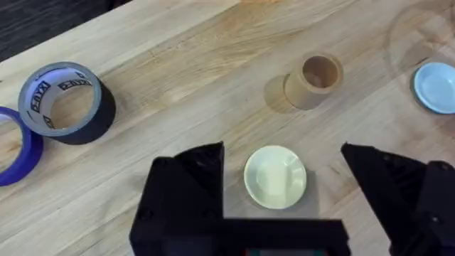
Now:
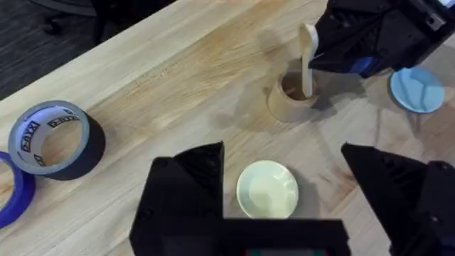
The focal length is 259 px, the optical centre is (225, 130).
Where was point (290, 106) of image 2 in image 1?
[308, 92]
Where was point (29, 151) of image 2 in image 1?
[39, 111]
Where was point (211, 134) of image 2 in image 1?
[223, 113]
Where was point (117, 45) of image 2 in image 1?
[134, 10]
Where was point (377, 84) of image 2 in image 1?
[400, 79]
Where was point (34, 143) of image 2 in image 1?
[44, 104]
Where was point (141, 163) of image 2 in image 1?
[150, 136]
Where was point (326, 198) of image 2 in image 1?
[333, 189]
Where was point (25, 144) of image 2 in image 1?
[35, 103]
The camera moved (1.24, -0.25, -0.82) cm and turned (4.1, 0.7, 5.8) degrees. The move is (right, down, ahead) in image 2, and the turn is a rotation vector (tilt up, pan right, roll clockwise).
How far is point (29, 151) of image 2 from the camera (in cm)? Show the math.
Match in image 1: (39, 111)
Lens distortion: small
Corrected for the turn = (39, 111) rotated by (-4.1, -0.7, -5.8) degrees = (34, 149)
Disparity in x = 34 - 29 = 5 px, too small to triangulate
Depth ≈ 32.4 cm
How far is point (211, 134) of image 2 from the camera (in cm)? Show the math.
Match in image 1: (223, 113)
Lens distortion: small
Corrected for the turn = (223, 113) rotated by (-4.1, -0.7, -5.8) degrees = (219, 132)
Disparity in x = 219 - 211 = 8 px, too small to triangulate
Depth ≈ 36.5 cm
